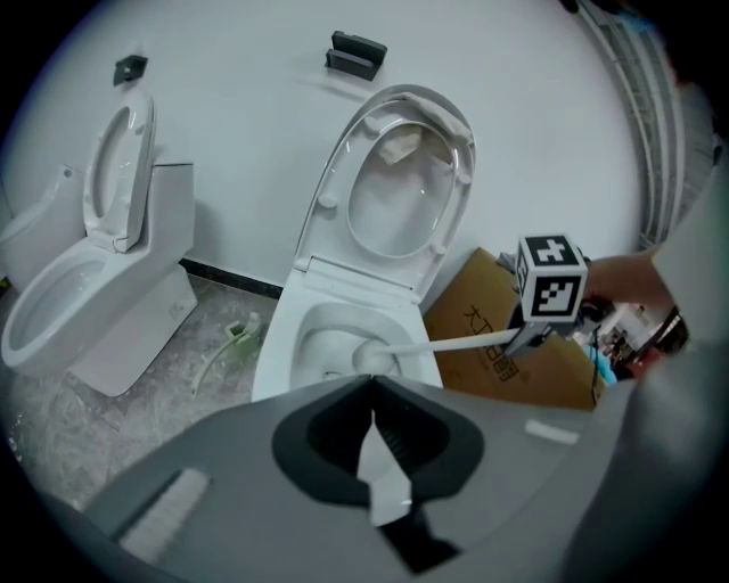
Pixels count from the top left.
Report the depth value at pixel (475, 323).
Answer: 64.7 cm
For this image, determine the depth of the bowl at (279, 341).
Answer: 26.3 cm
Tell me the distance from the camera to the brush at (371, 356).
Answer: 41.8 cm
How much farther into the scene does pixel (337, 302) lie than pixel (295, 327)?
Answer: 10.7 cm
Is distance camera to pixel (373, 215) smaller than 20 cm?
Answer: No
